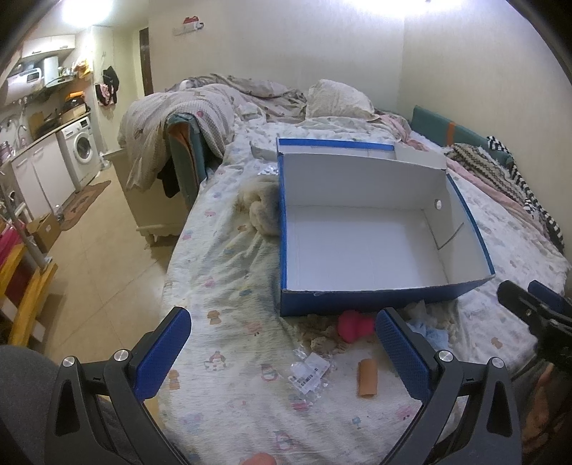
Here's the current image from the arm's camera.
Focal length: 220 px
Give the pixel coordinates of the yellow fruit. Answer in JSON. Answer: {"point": null}
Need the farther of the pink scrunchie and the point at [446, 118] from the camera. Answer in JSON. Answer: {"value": "point at [446, 118]"}
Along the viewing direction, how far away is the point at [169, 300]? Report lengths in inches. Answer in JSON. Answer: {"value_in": 12.3}
